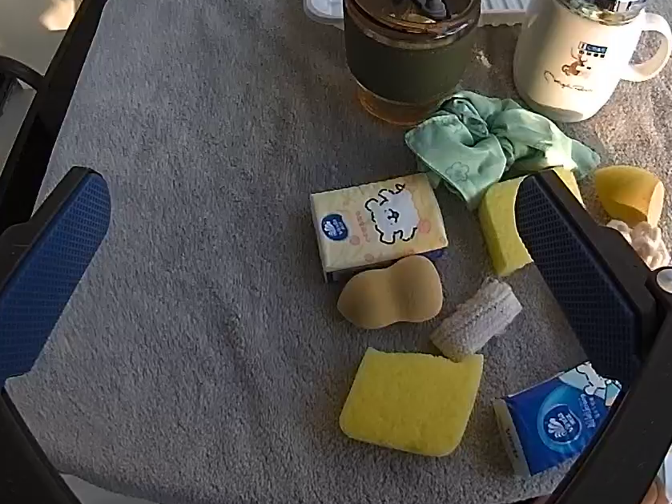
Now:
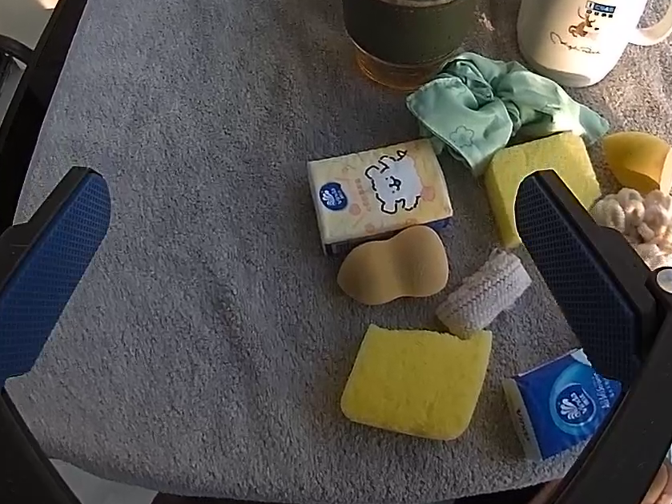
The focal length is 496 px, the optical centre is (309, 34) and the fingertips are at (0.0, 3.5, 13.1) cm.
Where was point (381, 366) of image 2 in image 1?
[378, 387]
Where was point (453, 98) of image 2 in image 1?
[450, 135]
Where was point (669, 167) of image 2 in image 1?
[658, 199]
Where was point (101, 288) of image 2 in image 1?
[110, 310]
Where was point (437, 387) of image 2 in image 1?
[431, 407]
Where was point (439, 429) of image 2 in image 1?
[432, 446]
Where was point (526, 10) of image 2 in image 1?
[522, 49]
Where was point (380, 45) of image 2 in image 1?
[380, 83]
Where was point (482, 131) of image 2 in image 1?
[477, 167]
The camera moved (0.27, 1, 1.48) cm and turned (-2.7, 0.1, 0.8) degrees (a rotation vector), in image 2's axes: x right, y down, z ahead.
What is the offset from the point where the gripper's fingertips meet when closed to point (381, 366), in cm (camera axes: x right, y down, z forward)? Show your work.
In image 1: (378, 387)
Lens distortion: too large to triangulate
Estimated depth ~ 20.0 cm
Right of the camera ~ 3.5 cm
Down from the camera ~ 16.2 cm
Offset = (right, down, depth) - fingertips = (3.5, 16.2, 20.0) - (0.0, 3.5, 13.1) = (3.5, 12.7, 6.9) cm
Would closing now pinch that exact spot? no
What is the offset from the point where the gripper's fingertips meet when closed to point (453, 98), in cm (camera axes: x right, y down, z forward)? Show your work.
In image 1: (450, 135)
Lens distortion: too large to triangulate
Estimated depth ~ 27.9 cm
Right of the camera ~ 8.4 cm
Down from the camera ~ 3.8 cm
Offset = (right, down, depth) - fingertips = (8.4, 3.8, 27.9) - (0.0, 3.5, 13.1) = (8.4, 0.3, 14.8) cm
Would closing now pinch that exact spot? no
